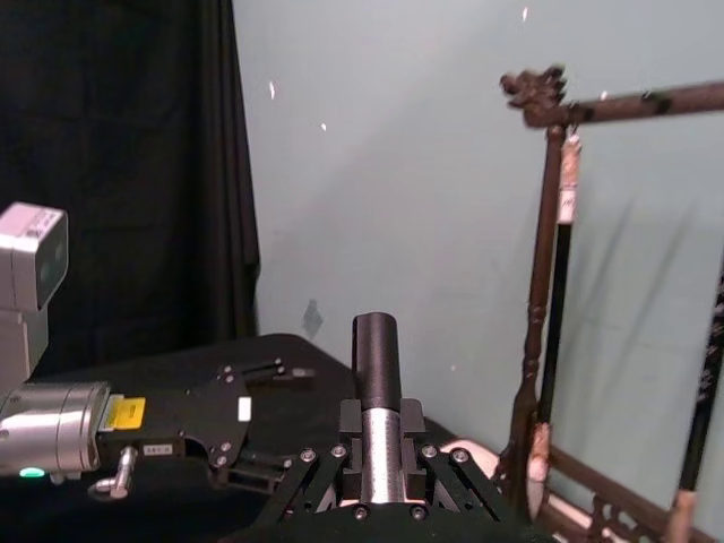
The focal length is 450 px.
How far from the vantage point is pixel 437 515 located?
10.9 cm

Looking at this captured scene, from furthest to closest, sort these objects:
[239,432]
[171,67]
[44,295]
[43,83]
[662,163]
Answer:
[171,67], [43,83], [662,163], [239,432], [44,295]

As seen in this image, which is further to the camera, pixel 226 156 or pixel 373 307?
pixel 226 156

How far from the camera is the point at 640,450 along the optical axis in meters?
0.366

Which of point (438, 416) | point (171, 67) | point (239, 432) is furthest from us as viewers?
point (171, 67)

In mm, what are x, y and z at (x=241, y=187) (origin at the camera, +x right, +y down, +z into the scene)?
(-246, -177, 933)

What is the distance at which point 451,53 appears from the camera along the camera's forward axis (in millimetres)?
484

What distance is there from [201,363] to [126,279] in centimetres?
27.9

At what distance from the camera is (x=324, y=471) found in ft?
0.446

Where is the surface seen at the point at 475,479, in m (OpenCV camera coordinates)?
(0.035, 0.062, 0.133)

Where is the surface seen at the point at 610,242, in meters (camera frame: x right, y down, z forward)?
(0.210, -0.024, 0.371)

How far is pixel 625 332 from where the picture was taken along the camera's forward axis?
36.8cm

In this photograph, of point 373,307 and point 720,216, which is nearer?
point 720,216

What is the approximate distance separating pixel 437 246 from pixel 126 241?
626mm

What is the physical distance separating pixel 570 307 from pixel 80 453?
15.74 inches

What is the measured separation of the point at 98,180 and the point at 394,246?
0.574m

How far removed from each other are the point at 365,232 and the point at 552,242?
377 millimetres

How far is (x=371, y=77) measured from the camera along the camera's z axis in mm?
600

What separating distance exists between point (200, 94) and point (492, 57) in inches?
25.88

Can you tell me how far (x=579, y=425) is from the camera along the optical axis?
1.343ft

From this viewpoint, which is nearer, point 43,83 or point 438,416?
point 438,416

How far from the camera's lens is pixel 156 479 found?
44.1 cm

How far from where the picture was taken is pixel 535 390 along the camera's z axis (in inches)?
12.70
